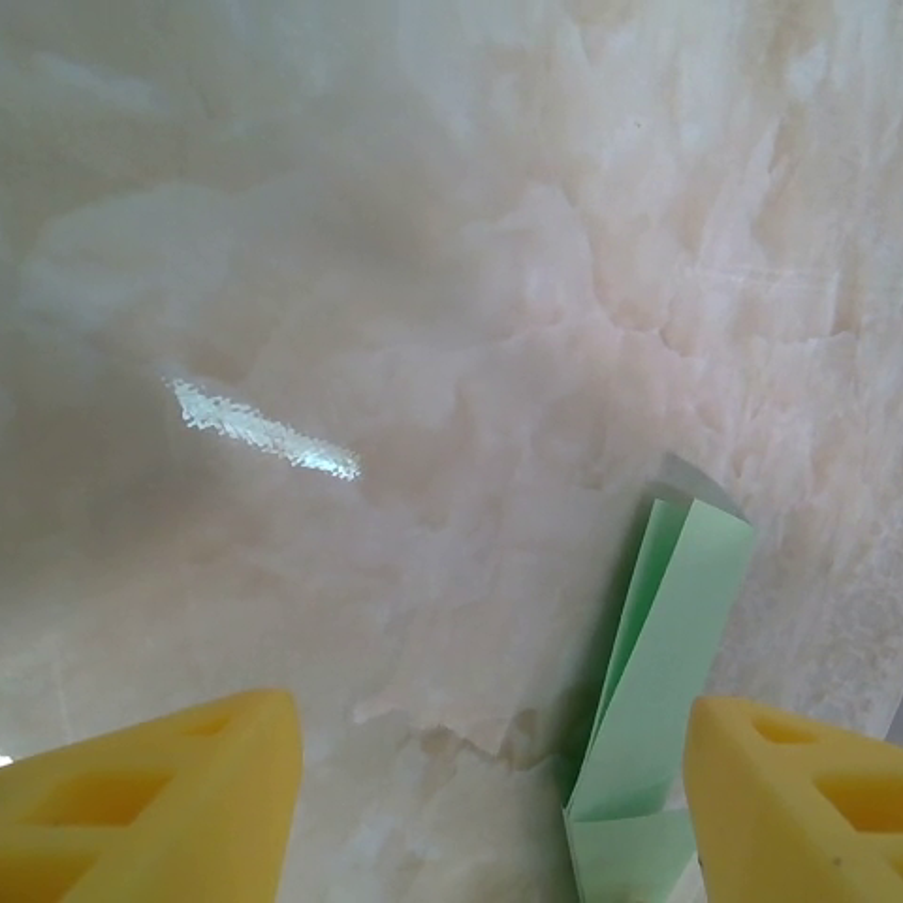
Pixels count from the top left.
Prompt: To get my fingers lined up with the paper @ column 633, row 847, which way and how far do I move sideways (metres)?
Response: Right 0.051 m

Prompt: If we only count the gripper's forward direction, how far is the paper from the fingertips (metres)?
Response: 0.109 m

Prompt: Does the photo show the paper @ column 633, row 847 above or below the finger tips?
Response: Below

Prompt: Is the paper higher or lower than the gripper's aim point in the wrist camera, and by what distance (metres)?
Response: Down 0.172 m

